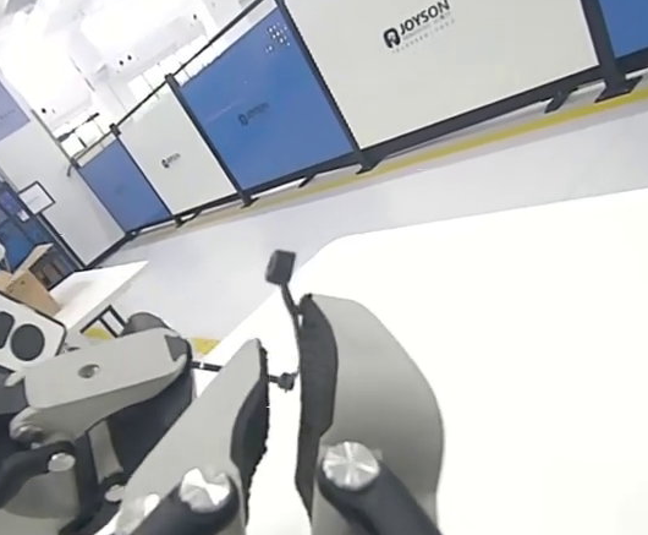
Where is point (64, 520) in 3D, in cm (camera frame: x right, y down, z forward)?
(-8.4, 8.3, 16.5)

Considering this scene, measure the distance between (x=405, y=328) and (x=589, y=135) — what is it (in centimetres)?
207.1

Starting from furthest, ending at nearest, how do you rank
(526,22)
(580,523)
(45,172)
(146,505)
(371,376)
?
(45,172) → (526,22) → (580,523) → (371,376) → (146,505)

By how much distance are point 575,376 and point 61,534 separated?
295 mm

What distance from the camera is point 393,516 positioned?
7.6cm

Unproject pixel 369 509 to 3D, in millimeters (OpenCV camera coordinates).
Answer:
(7, 36, 77)

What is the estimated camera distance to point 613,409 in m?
0.299

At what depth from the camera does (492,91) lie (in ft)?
9.202

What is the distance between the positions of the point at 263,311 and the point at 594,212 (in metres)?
0.387

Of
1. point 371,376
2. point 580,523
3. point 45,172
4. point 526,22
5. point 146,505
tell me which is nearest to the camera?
point 146,505

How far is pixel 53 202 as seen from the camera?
4507 mm

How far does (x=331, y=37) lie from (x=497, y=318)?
3026 millimetres

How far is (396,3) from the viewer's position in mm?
2844

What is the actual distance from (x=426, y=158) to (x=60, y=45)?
4.306 m

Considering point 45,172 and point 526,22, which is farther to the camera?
point 45,172

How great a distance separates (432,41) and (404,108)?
41.0cm

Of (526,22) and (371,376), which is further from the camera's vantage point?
(526,22)

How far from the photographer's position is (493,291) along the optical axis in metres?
0.459

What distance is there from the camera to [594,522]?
249 mm

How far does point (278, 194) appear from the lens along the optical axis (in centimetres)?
407.3

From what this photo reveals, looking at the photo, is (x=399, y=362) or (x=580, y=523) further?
(x=580, y=523)

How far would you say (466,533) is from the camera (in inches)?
11.06

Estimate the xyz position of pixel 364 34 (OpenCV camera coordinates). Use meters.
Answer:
(0.215, -1.185, 3.040)
